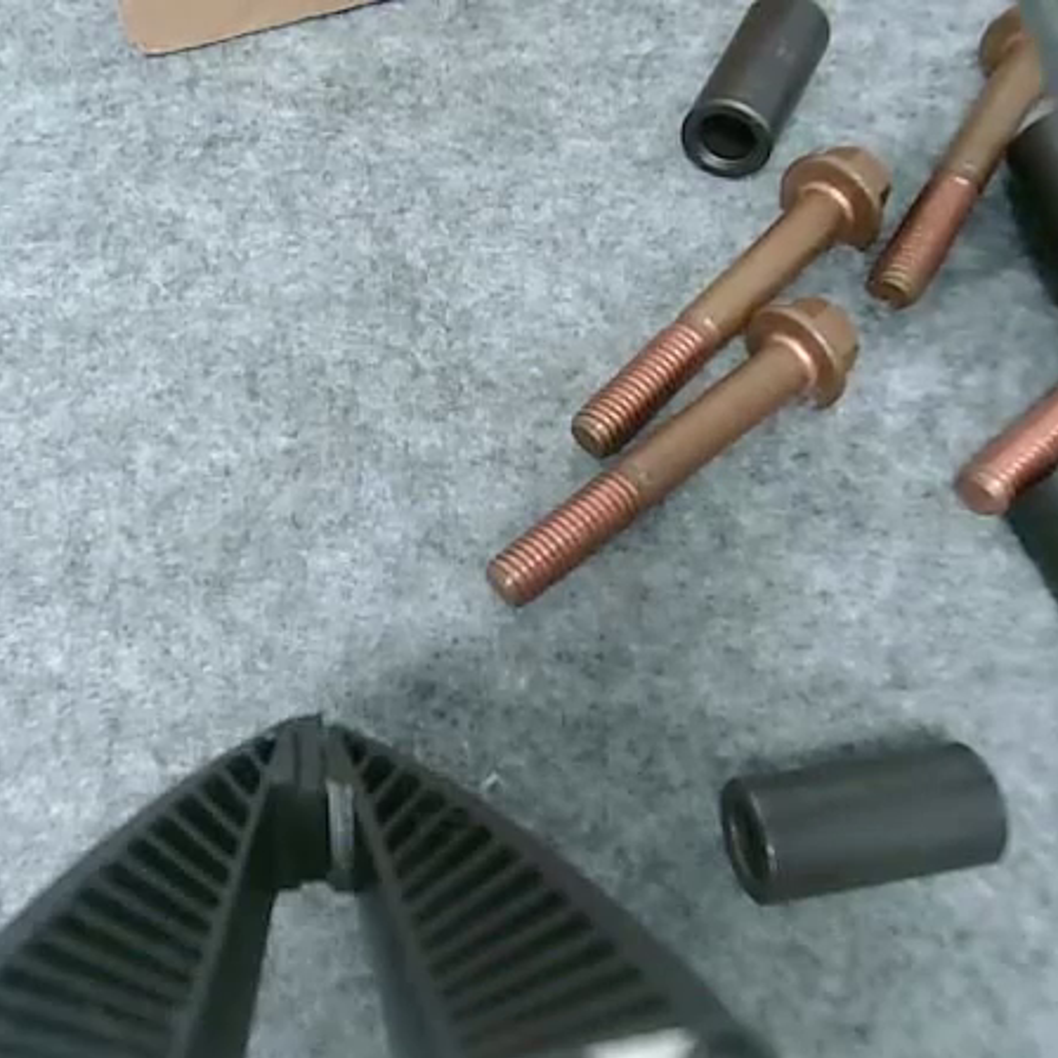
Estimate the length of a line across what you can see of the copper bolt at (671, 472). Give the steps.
Real span ≈ 7.1 cm
Edges: (538, 597), (844, 312)
Span in the image = √((844 - 538)² + (597 - 312)²) = 418 px
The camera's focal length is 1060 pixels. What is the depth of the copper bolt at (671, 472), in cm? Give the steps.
Depth = focal length · real span / span in the image = 1060 · 7.1 / 418 = 18.0 cm
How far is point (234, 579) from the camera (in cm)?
18.3
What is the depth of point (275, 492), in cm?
18.9
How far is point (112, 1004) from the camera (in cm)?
8.5
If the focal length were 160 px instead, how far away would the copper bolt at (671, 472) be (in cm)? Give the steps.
Depth = focal length · real span / span in the image = 160 · 7.1 / 418 = 2.7 cm
